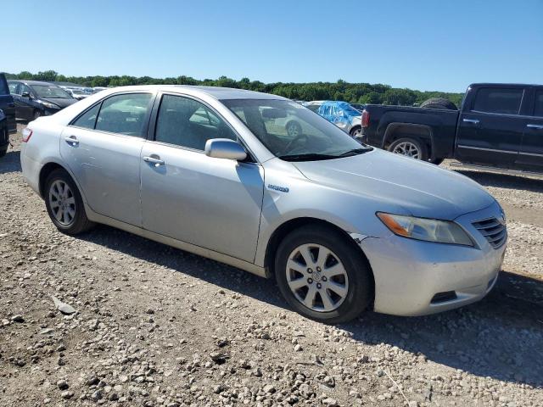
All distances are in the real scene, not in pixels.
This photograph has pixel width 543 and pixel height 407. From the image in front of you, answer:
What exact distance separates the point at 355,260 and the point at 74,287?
223cm

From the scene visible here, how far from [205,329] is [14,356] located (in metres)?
1.16

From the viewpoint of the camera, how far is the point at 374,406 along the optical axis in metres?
2.56

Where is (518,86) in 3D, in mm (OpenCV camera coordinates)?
(4573, -2173, 8789)

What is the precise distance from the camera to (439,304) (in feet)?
10.1

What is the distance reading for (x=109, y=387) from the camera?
259 centimetres

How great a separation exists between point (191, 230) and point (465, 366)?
220 centimetres

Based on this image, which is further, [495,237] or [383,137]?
[383,137]

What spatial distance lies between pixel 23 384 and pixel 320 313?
1863 millimetres

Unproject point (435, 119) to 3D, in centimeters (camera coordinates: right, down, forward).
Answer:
(324, -166, 937)

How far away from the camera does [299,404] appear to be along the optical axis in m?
2.54

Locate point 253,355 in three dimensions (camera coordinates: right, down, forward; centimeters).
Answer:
(-11, 95, 296)

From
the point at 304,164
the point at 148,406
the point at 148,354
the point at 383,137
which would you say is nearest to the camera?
the point at 148,406

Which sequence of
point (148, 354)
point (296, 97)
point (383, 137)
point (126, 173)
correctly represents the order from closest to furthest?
point (148, 354), point (126, 173), point (383, 137), point (296, 97)

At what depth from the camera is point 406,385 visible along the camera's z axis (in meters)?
2.74

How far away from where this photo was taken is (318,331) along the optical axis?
10.7ft

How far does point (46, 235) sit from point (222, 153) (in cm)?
253

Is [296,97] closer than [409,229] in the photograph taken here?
No

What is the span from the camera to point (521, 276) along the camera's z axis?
4.32 metres

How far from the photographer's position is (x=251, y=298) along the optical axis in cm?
375

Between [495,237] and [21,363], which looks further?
[495,237]

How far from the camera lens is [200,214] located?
3727 millimetres

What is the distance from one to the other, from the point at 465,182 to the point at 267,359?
210 centimetres
